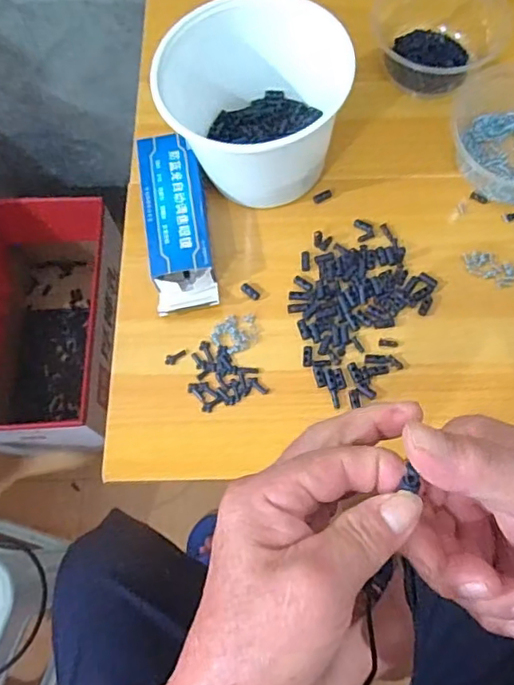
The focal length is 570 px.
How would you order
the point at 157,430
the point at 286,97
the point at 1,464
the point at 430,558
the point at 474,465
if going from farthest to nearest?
the point at 1,464 → the point at 286,97 → the point at 157,430 → the point at 430,558 → the point at 474,465

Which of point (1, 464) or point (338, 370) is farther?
point (1, 464)

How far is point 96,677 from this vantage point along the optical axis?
443 mm

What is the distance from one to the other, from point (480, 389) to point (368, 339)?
10.7 cm

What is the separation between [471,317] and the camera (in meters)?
0.514

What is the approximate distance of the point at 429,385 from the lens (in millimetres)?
496

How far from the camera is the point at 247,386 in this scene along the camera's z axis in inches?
19.88

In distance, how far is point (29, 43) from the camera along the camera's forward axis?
2.598ft

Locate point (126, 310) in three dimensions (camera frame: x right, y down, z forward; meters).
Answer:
(-0.120, -0.029, 0.538)

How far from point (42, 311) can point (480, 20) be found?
82.8 cm

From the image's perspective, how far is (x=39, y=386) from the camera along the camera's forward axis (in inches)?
41.17

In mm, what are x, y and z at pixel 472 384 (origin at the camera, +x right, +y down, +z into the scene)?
(191, 37, 499)

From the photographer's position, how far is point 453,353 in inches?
19.91

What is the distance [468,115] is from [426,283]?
0.649 ft

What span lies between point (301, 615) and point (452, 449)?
0.266ft

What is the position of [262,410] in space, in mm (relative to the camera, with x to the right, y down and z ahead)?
(5, 59, 497)

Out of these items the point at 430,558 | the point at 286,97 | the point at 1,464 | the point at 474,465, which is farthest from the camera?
the point at 1,464

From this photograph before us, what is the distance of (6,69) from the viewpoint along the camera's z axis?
0.831 meters

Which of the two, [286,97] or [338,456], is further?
[286,97]

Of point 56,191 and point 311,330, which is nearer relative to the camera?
point 311,330

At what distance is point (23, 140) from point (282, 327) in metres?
0.671

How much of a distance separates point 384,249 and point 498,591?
1.193ft

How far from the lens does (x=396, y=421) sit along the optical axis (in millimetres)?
259
